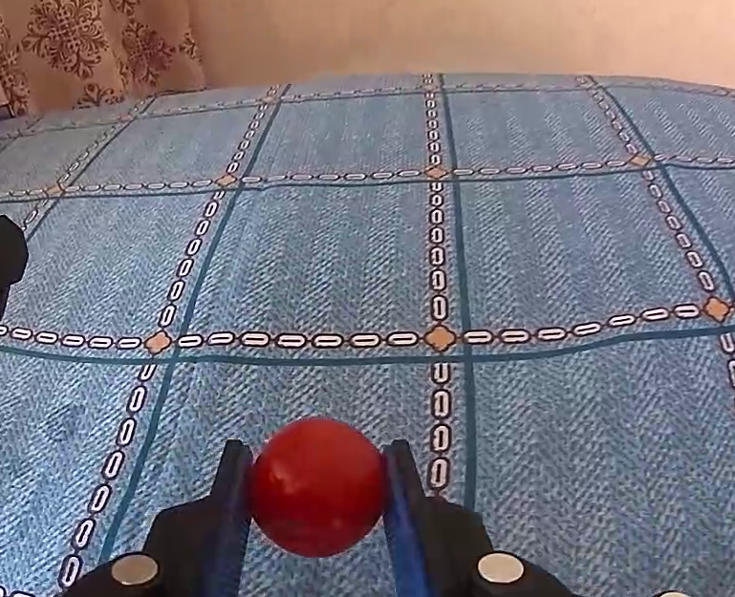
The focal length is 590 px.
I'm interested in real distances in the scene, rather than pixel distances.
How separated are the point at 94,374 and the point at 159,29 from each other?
0.933 metres

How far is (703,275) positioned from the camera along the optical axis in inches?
9.61

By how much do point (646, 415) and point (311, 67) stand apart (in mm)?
1013

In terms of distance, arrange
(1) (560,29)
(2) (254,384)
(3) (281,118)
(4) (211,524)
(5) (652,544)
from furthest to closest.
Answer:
1. (1) (560,29)
2. (3) (281,118)
3. (2) (254,384)
4. (5) (652,544)
5. (4) (211,524)

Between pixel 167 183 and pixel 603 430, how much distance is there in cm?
29.0

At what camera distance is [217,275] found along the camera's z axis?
28.4 centimetres

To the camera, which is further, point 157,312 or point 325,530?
point 157,312

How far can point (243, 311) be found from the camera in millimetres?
264

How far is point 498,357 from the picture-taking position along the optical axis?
236 mm

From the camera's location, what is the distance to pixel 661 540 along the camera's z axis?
0.168 metres

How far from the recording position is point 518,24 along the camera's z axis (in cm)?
95.0

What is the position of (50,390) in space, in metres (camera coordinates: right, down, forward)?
(-0.146, 0.042, 0.241)

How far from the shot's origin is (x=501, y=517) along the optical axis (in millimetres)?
186

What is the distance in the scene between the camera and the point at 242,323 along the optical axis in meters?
0.259

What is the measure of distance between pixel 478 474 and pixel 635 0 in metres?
1.003

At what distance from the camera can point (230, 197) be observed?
1.100 ft

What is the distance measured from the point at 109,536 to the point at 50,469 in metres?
0.046

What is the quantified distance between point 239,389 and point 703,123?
357 mm

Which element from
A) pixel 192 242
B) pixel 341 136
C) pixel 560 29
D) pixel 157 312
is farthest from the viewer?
pixel 560 29

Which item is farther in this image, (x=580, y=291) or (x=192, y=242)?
(x=192, y=242)

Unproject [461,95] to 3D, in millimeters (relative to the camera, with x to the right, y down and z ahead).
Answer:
(72, -152, 419)

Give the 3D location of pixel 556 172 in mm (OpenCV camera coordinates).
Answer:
(112, -74, 327)

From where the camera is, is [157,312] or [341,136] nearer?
[157,312]
